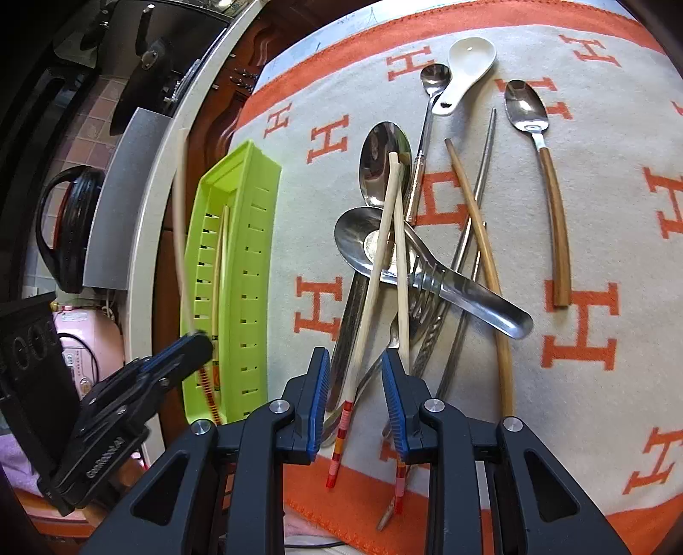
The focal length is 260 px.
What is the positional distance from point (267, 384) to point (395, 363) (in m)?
0.16

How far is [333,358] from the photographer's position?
18.1 cm

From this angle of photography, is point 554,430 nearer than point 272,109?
Yes

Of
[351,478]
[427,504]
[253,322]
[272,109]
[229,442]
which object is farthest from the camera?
[272,109]

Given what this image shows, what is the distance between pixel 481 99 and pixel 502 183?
7.2cm

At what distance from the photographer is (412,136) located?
159 mm

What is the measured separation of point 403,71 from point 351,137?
0.08m

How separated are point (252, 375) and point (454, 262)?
0.18 meters

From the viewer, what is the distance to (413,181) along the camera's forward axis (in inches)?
5.98

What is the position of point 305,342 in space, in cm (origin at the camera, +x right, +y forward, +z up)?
(-3.7, 19.9, -3.7)

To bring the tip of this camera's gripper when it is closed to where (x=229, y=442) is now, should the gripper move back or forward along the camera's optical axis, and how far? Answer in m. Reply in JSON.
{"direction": "back", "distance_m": 0.063}

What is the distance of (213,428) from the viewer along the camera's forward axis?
0.07m

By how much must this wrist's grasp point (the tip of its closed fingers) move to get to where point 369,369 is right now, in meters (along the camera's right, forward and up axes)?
(0.009, 0.035, -0.012)

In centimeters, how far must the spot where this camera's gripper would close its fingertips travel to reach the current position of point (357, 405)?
5.4

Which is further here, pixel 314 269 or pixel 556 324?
pixel 314 269

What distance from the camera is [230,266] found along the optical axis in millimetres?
192

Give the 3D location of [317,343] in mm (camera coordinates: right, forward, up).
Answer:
(-26, 191, -37)

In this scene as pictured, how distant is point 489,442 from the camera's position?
6.4 centimetres

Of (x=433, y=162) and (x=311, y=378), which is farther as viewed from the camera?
(x=433, y=162)

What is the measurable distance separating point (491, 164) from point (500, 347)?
0.11 metres

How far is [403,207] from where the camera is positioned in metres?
0.15

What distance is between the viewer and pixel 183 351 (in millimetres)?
128

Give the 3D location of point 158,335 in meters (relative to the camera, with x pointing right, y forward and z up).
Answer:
(-0.319, 0.336, -0.068)

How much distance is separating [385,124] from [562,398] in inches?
7.57

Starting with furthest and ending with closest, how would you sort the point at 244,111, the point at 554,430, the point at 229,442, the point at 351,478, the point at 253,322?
the point at 244,111 > the point at 253,322 > the point at 351,478 > the point at 554,430 > the point at 229,442

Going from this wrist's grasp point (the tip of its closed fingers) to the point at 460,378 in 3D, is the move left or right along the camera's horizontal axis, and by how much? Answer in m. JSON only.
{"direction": "right", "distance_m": 0.058}

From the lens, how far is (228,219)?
288mm
